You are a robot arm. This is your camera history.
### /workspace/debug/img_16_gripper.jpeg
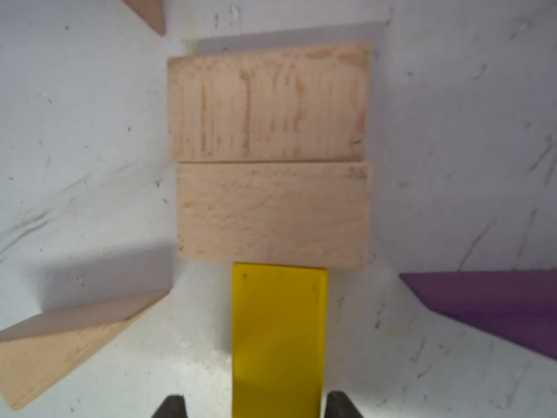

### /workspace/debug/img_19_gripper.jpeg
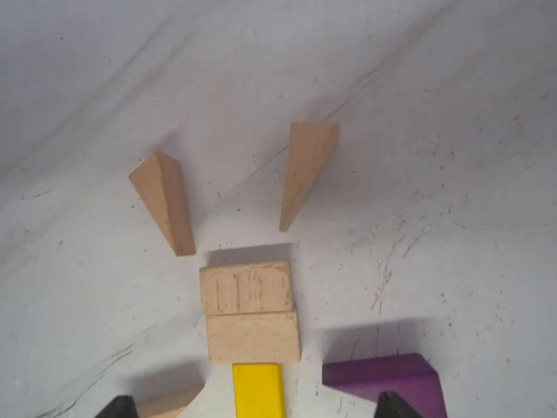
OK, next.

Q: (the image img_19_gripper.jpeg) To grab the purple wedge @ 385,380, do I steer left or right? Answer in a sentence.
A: It's right for the purple wedge @ 385,380.
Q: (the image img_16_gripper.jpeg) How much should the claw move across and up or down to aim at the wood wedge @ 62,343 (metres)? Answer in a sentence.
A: The offset is 0.063 meters to the left and 0.016 meters up.
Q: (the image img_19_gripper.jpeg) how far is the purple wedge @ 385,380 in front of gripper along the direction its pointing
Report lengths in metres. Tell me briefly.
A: 0.050 meters more.
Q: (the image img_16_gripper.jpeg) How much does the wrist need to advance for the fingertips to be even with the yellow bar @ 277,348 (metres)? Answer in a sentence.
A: That'd be 0.010 meters.
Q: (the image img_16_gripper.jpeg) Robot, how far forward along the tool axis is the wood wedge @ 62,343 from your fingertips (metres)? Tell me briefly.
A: About 0.010 meters along the axis.
